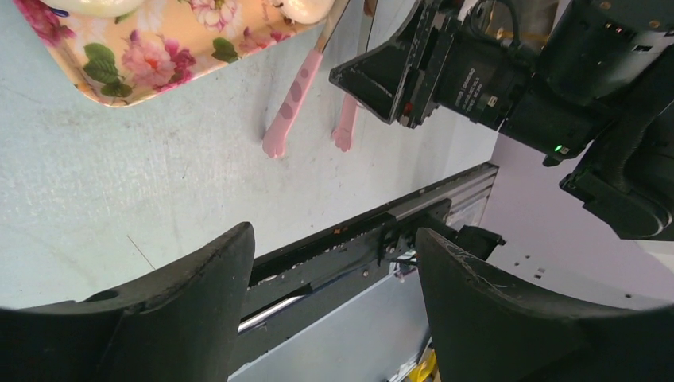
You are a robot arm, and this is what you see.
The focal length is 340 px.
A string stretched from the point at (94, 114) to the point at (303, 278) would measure 11.5 inches.
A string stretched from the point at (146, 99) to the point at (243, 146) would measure 3.7 inches.
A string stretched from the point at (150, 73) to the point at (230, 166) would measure 3.9 inches.
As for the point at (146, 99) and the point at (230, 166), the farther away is the point at (230, 166).
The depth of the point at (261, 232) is 14.1 inches.
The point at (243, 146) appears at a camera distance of 11.9 inches.
